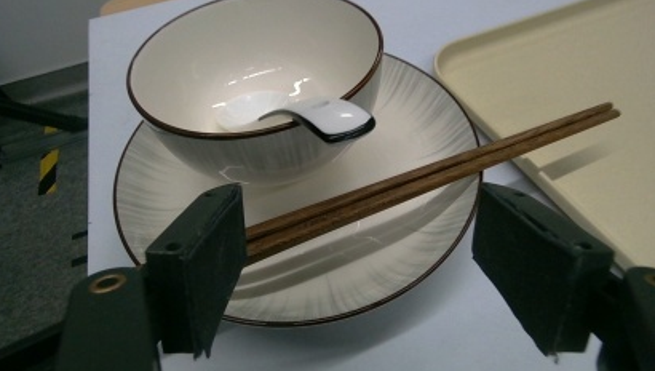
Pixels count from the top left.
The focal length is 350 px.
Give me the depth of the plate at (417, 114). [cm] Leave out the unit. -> 20.6
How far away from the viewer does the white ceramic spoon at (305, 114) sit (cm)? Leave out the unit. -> 10.7
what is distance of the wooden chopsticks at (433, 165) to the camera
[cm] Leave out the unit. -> 15.3
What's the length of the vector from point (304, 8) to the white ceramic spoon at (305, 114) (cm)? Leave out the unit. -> 11.0
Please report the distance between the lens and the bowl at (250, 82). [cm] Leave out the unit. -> 19.9
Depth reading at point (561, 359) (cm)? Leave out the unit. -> 13.7
